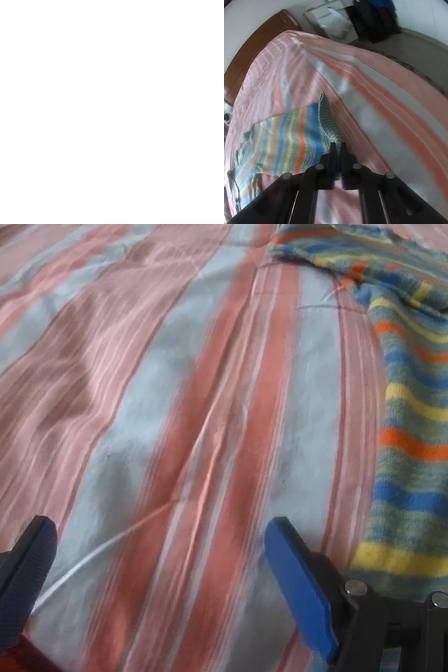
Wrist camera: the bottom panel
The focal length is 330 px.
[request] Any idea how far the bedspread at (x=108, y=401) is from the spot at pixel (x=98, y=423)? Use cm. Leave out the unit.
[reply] 1.3
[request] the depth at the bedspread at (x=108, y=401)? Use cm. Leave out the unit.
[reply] 14.9
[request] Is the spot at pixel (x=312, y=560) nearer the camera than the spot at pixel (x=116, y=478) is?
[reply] Yes.
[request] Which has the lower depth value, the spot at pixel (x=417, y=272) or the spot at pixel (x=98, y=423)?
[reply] spot at pixel (x=98, y=423)
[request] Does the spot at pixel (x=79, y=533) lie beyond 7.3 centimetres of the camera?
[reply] Yes.
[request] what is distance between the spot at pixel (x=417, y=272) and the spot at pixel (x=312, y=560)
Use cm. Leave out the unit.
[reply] 34.4
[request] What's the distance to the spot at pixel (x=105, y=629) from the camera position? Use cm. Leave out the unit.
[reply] 10.3
